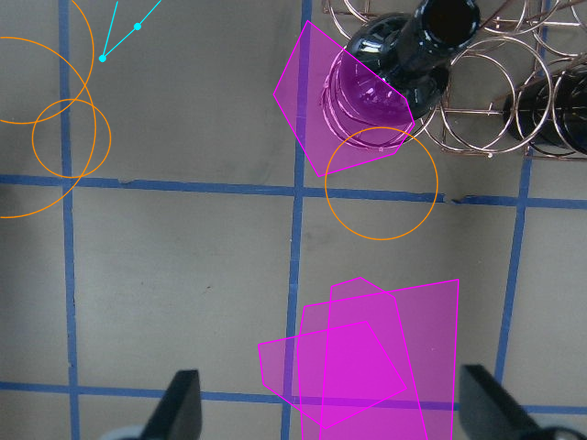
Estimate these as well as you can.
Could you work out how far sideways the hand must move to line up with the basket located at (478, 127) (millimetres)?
right 175

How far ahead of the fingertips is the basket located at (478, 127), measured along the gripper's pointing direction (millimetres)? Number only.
288

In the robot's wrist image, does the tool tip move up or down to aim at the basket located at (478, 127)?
up

